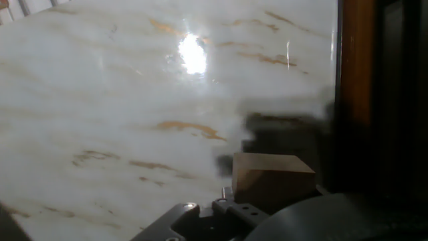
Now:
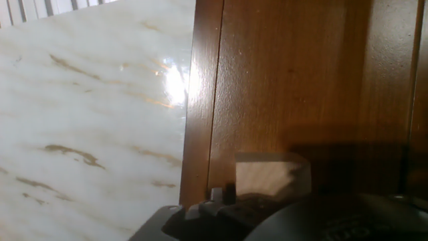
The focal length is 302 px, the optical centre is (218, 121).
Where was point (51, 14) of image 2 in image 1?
out of view
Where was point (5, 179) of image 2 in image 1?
[117, 164]
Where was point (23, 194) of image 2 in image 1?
[139, 178]
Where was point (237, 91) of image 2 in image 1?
out of view
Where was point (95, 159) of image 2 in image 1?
[215, 132]
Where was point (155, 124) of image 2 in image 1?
[276, 87]
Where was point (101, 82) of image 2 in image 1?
[212, 45]
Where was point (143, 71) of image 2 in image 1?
[258, 27]
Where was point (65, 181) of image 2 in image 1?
[184, 159]
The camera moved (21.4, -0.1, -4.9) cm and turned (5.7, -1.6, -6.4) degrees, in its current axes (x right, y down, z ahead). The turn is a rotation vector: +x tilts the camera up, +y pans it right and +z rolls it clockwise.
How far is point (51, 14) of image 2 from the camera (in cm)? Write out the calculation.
Same point in image 1: out of view, so can't triangulate
Estimated depth: about 51.7 cm
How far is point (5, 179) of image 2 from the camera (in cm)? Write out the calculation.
Same point in image 1: (117, 164)
Lens distortion: small
Without the rotation = (117, 164) rotated by (-5.7, 1.6, 6.4) degrees = (119, 183)
Shift in x = 119 - 5 = 114 px
Pixels from centre = 119 - 218 = -99 px
Depth = (focal length * move right - pixels from centre * move ahead) / shift = (302 * 21.4 - (-99) * (-4.9)) / 114 = (6462.8 - 485.1) / 114 = 5977.7 / 114 = 52.4 cm
